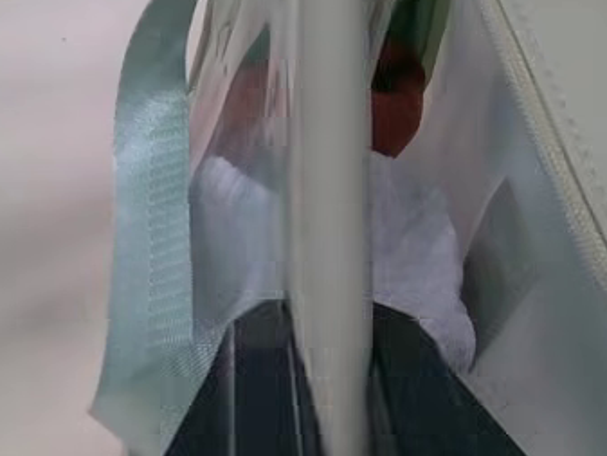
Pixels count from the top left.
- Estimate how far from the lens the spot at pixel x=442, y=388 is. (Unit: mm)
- I'd estimate 68 mm.
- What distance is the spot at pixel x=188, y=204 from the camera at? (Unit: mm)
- Roughly 133 mm from the viewpoint.
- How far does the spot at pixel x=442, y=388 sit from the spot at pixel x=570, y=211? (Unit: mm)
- My estimate is 34 mm.
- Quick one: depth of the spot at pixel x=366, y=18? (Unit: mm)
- The depth is 96 mm.
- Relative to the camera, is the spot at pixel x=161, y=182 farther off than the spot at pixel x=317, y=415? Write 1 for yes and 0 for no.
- 1
